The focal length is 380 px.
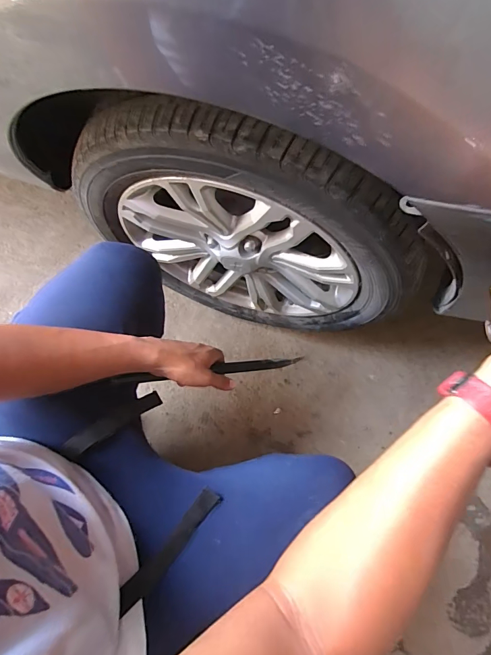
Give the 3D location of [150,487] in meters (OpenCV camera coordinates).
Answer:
(-0.128, 0.216, 0.515)

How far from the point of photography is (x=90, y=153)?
0.48m

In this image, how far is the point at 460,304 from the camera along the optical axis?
56.4 cm

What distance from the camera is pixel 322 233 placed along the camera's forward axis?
486 millimetres

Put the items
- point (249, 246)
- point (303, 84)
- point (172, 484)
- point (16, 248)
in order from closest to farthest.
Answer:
point (303, 84) → point (172, 484) → point (249, 246) → point (16, 248)

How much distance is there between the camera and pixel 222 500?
0.50 metres

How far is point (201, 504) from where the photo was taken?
0.49 metres

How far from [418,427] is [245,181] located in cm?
30.6

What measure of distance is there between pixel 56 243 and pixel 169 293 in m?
0.33

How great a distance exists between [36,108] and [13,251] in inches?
20.18

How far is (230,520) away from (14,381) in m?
0.31

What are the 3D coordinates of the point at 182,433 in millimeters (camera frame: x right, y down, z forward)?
(-139, 234, 842)

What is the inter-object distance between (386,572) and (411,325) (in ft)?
2.31

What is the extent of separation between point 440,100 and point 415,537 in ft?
1.88

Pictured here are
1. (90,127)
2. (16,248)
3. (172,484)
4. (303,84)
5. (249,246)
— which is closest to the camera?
(303,84)

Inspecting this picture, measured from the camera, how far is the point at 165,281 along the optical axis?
0.83 m

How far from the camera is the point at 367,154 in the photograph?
29.3 cm

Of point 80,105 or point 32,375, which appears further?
point 80,105

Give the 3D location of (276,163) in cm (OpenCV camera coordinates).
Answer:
(3.2, -17.0, 39.5)

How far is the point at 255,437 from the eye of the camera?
841 millimetres

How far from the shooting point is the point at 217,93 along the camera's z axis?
0.925ft

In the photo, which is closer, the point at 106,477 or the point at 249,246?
the point at 106,477

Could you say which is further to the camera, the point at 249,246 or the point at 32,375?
the point at 249,246
